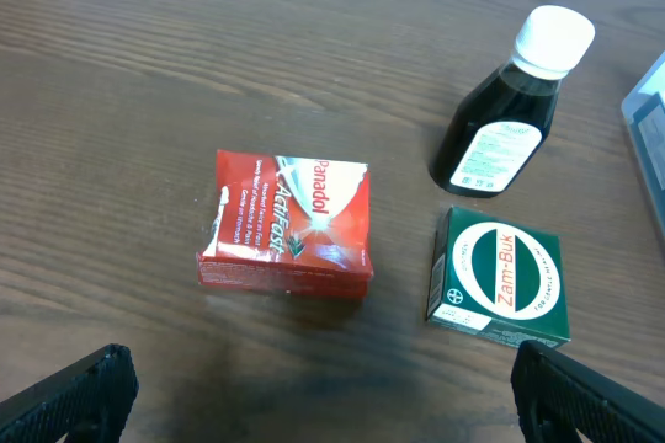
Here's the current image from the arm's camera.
State the gripper-frame displacement from the fingertips to the dark bottle. (in centimetres)

9.9cm right, then 2.7cm up, then 14.1cm forward

Please give the three-axis offset from the jaws to the white cap. (in centimetres)

10.9cm right, then 7.0cm up, then 12.7cm forward

How far are the pincers' tips from the green Zam-Buk box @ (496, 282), in centimetres?

13.8cm

